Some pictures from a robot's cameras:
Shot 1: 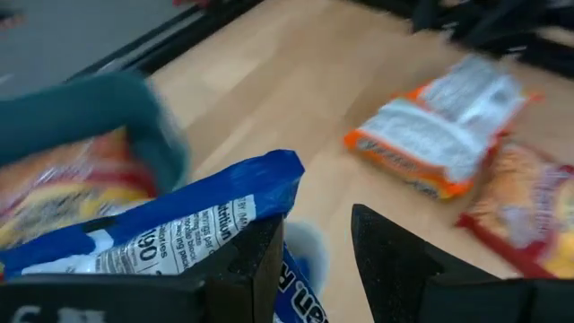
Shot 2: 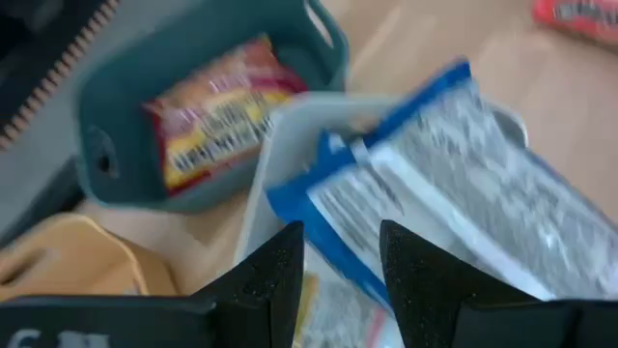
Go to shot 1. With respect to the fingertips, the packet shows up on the right side of the frame.
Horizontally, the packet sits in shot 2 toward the left.
